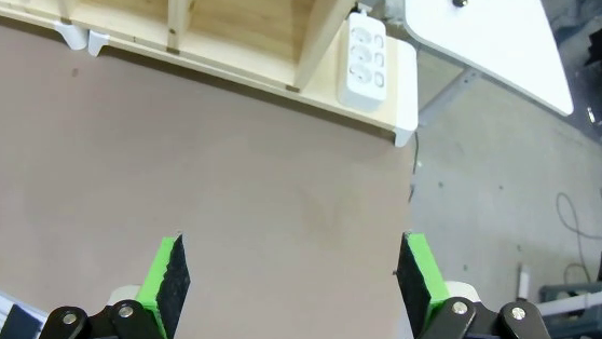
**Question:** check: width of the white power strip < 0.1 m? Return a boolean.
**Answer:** true

